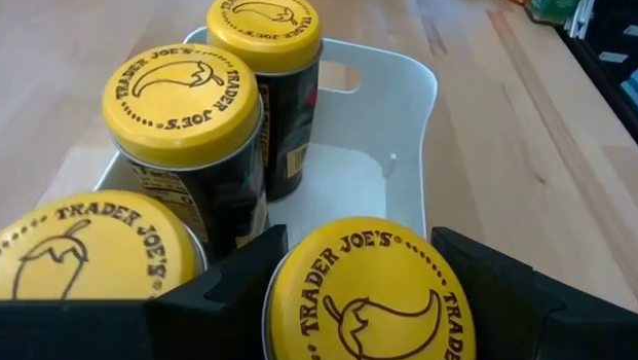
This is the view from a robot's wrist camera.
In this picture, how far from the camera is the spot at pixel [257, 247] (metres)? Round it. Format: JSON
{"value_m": 0.09}

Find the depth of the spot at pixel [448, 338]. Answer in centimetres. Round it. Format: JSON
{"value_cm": 7}

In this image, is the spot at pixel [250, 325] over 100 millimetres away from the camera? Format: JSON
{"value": false}

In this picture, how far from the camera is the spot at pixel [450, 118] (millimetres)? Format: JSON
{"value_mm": 293}

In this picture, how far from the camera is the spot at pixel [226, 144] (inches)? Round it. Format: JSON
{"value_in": 4}

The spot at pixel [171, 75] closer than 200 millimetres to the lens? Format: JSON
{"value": true}

